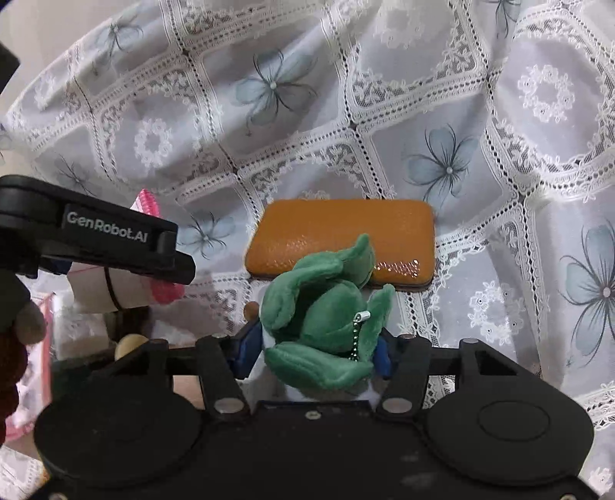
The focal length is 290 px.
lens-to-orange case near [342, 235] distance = 225mm
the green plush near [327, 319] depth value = 123mm
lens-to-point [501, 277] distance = 175mm
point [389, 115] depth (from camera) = 195mm
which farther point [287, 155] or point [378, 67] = Point [287, 155]
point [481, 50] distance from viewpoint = 153mm
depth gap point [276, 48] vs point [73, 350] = 33mm
